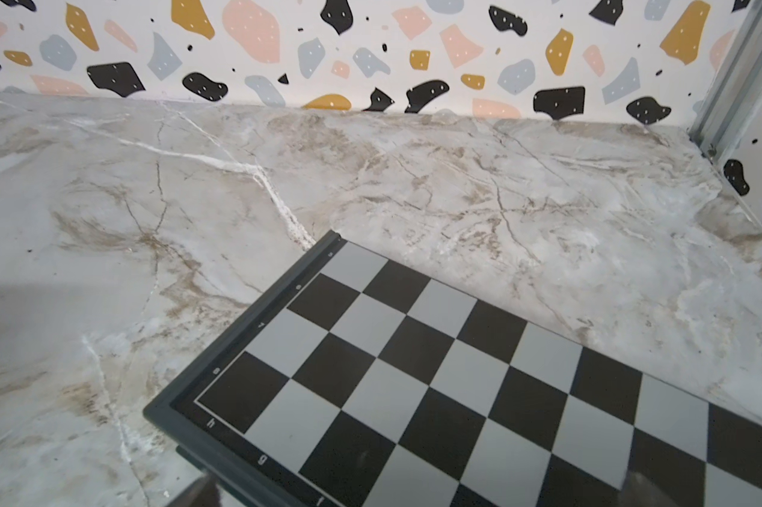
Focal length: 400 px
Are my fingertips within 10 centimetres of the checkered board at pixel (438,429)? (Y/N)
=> Y.
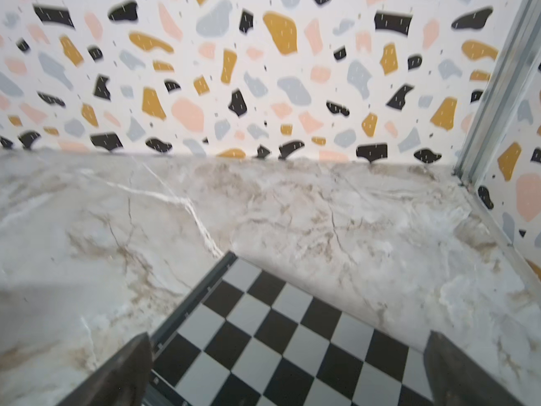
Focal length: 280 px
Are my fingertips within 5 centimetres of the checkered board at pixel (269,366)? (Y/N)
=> N.
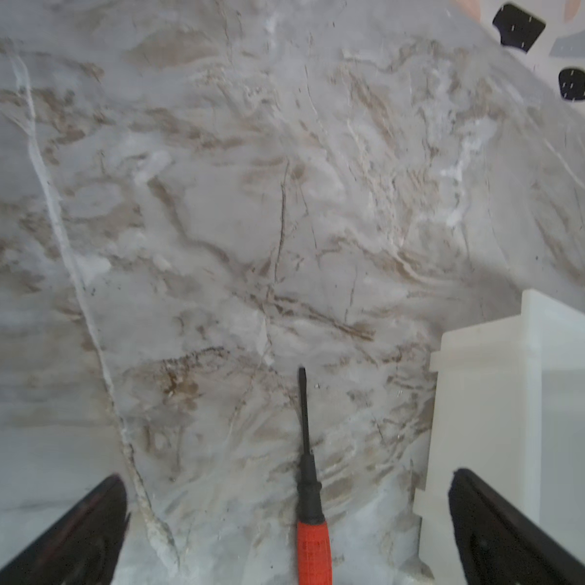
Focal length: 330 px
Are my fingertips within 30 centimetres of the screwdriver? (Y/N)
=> Y.
